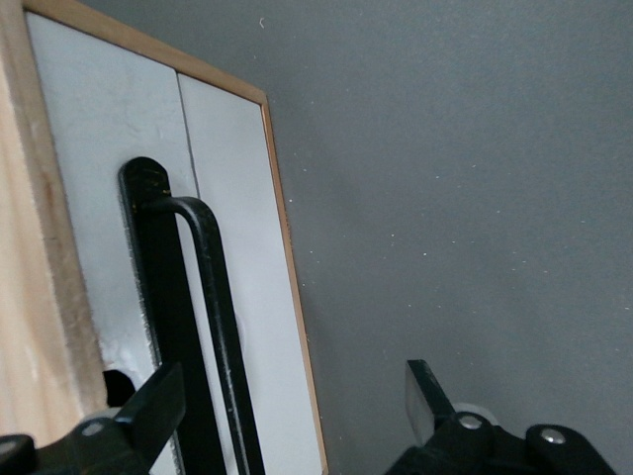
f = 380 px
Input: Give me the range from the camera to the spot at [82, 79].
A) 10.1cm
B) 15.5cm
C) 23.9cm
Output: B
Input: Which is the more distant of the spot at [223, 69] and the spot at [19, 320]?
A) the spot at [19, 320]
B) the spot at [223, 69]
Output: B
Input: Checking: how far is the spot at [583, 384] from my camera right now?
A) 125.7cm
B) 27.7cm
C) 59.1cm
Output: B
